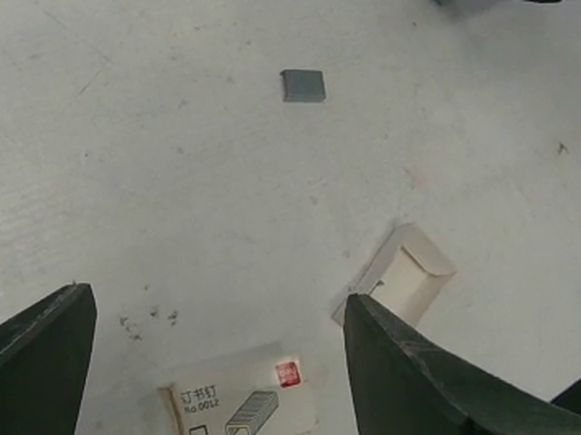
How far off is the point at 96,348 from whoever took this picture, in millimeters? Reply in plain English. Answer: The camera depth at the point at 96,348 is 221 millimetres.
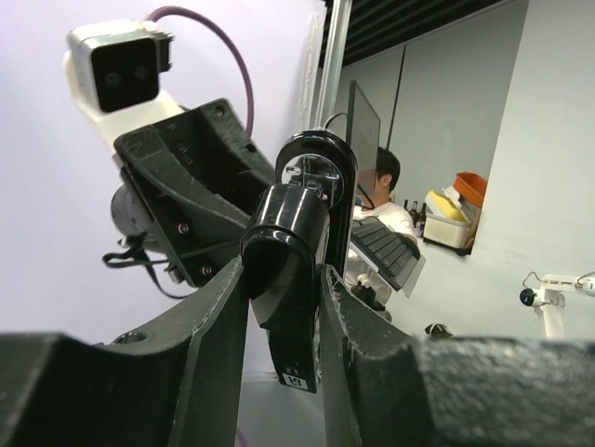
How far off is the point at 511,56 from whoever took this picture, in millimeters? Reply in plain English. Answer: The camera depth at the point at 511,56 is 2550 millimetres.
